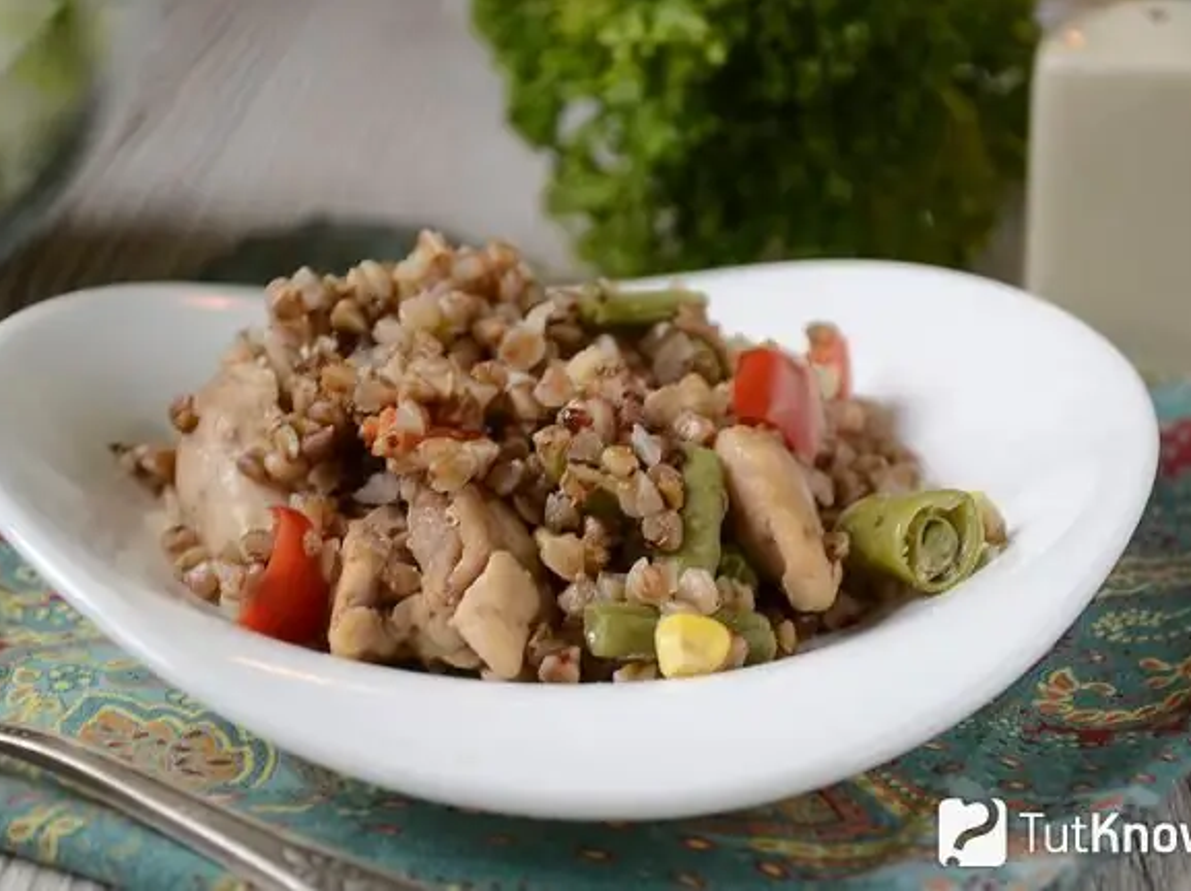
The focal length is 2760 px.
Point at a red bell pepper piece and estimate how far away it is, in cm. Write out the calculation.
Location: (290, 586)
Endpoints: (287, 642), (292, 510)
Size in pixels = √((292 − 287)² + (642 − 510)²) = 132 px
Actual size ≈ 2.2 cm
Distance = focal length × actual size ÷ size in pixels = 2760 × 2.2 ÷ 132 = 46.0 cm
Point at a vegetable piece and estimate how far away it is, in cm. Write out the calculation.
Location: (917, 537)
Endpoints: (839, 526), (983, 543)
Size in pixels = √((983 − 839)² + (543 − 526)²) = 145 px
Actual size ≈ 2.4 cm
Distance = focal length × actual size ÷ size in pixels = 2760 × 2.4 ÷ 145 = 45.7 cm
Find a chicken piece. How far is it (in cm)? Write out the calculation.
Location: (219, 452)
Endpoints: (213, 551), (242, 364)
Size in pixels = √((242 − 213)² + (551 − 364)²) = 189 px
Actual size ≈ 3.4 cm
Distance = focal length × actual size ÷ size in pixels = 2760 × 3.4 ÷ 189 = 49.7 cm
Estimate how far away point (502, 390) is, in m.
0.480
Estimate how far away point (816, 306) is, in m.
0.562
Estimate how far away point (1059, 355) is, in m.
0.513
